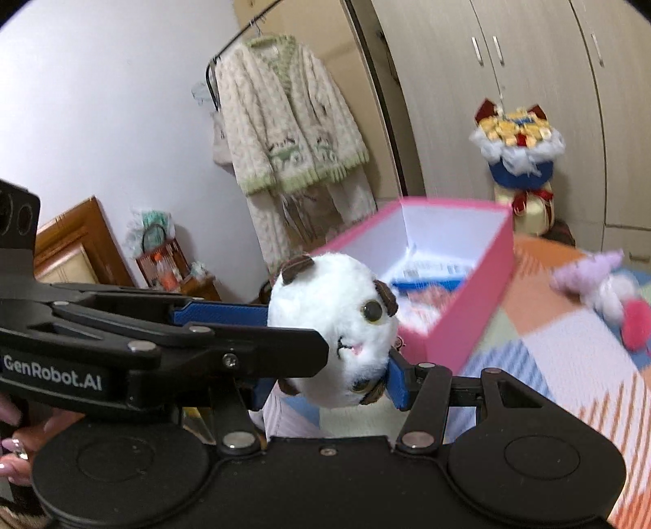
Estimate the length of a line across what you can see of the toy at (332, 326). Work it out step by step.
Actual size ~ 7.1 cm
Edge pixels: (332, 253), (332, 407)
Size in pixels = 407 - 253 = 154 px
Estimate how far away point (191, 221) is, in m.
1.465
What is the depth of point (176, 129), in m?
1.277
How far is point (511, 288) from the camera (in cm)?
39.5
